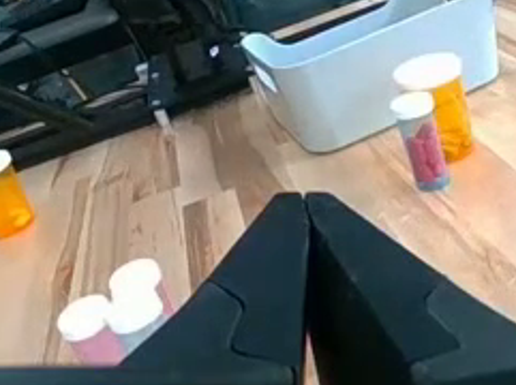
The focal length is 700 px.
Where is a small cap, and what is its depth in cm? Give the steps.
Pixel: (433, 69)
Endpoints: (397, 82), (460, 61)
Apparent size = sqrt((460 - 397)**2 + (82 - 61)**2) = 66 px
Real size ~ 4.7 cm
Depth = focal length * real size / apparent size = 700 * 4.7 / 66 = 49.8 cm
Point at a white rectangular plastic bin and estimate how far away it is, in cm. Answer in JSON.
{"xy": [324, 75], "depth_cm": 51.9}
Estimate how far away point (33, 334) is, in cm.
44.9
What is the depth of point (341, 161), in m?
0.530
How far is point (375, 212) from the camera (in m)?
0.449
